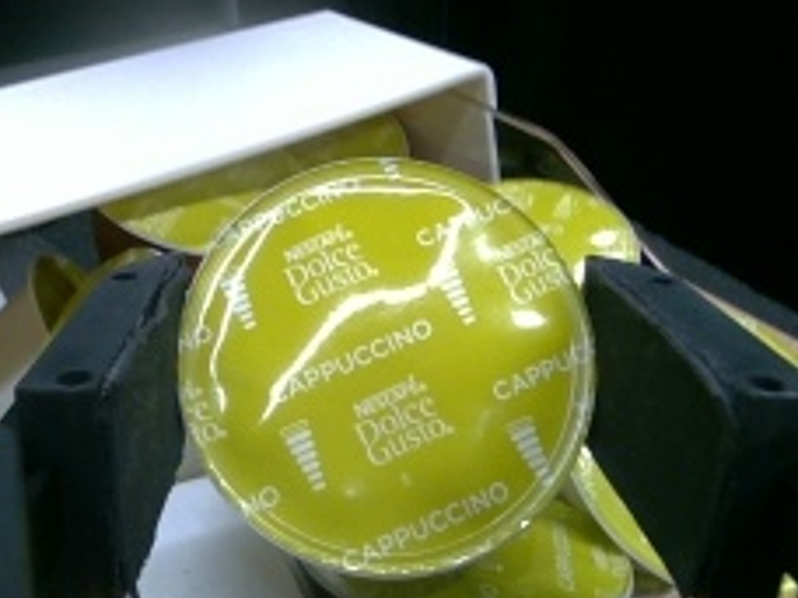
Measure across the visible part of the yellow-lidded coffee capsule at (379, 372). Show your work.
Real span: about 4.9 cm
Edge pixels: (241, 510), (531, 221)
Span in the image = sqrt((531 - 241)^2 + (510 - 221)^2) = 409 px
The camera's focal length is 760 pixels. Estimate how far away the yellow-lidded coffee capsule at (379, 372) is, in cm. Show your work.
Depth = focal length * real span / span in the image = 760 * 4.9 / 409 = 9.1 cm
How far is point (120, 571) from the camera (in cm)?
7.3
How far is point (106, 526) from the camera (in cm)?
7.1
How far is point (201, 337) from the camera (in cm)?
9.1
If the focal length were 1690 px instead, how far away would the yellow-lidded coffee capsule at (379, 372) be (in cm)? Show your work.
Depth = focal length * real span / span in the image = 1690 * 4.9 / 409 = 20.2 cm
